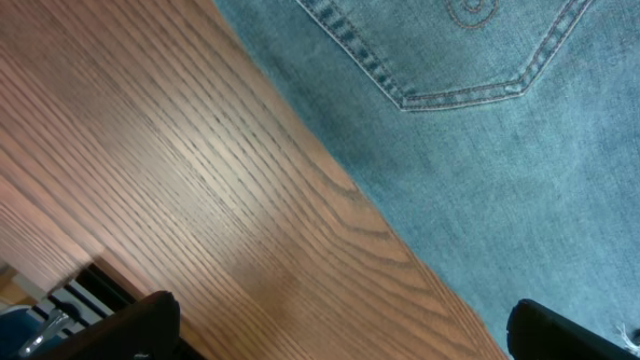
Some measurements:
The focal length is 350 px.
Q1. If this image were rotated 180 degrees, which side of the gripper would the back pocket be on, right or left?
A1. left

Q2. From the camera's perspective, should a hand pushing the back pocket sideways toward the gripper start on its left or right side?
A2. right

